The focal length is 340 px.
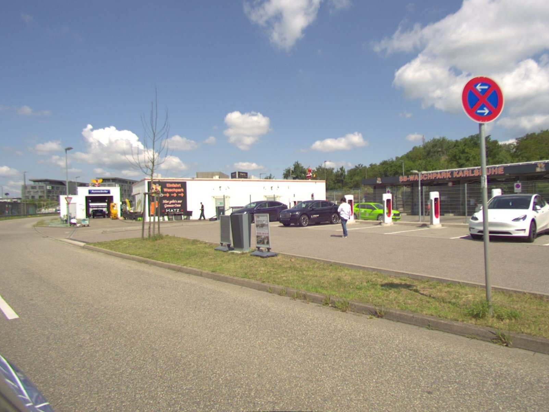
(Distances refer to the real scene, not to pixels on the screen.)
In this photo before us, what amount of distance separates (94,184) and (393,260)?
2409 inches

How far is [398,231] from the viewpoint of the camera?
1676cm

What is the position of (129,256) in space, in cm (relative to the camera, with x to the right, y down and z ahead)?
(-471, 159, 1132)

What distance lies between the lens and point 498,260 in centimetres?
859

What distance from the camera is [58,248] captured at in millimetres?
16058

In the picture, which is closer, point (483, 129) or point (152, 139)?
point (483, 129)

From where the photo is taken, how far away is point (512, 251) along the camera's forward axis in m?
9.74

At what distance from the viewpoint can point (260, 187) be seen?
42.0 meters

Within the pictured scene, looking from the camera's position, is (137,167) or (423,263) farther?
(137,167)

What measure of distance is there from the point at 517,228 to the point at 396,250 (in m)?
4.20

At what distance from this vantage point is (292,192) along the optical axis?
44.1 meters

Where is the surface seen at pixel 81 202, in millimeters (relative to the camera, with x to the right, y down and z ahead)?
(-27464, -523, 49813)

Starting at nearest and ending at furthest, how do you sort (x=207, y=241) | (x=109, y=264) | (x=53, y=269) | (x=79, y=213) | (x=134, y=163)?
1. (x=53, y=269)
2. (x=109, y=264)
3. (x=134, y=163)
4. (x=207, y=241)
5. (x=79, y=213)

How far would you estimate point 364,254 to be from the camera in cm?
985

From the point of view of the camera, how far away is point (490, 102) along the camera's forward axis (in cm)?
422

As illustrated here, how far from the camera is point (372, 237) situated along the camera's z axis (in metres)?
14.6

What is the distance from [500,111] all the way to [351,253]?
647 centimetres

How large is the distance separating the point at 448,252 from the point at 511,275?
3151 millimetres

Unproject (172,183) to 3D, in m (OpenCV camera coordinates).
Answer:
(-10.92, -2.34, 37.05)

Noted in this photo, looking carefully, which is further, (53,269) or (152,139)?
(152,139)

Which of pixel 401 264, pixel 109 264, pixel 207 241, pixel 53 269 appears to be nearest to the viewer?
pixel 401 264

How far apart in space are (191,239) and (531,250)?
44.2ft

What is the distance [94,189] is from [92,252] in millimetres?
51497
